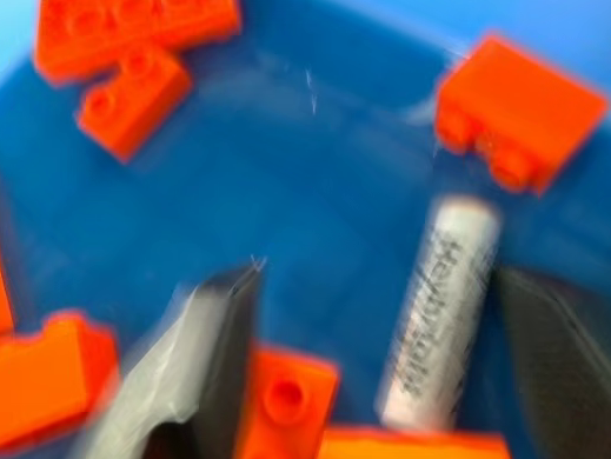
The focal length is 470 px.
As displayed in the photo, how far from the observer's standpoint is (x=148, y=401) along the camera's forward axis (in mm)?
60

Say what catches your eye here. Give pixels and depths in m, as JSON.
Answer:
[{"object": "silver battery", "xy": [440, 314], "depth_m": 0.094}]

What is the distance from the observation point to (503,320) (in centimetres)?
9.6

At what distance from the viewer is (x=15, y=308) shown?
0.122 meters

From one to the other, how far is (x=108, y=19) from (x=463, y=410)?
0.461 feet

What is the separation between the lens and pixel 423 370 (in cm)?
9.2

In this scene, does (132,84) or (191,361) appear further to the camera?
(132,84)

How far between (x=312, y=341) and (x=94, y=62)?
10.2 centimetres

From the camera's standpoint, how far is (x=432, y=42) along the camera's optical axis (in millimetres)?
121

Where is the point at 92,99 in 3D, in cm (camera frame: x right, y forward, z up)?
(-6.0, 13.0, 3.6)

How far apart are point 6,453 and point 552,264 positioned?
13.3cm

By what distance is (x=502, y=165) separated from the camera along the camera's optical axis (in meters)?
0.102

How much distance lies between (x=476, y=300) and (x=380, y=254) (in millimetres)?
24

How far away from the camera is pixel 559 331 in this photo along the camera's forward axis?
7.2cm

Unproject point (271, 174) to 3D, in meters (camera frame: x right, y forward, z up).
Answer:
(-0.009, 0.122, 0.014)

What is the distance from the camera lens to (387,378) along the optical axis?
0.320 ft

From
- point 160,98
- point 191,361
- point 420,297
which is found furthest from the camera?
point 160,98
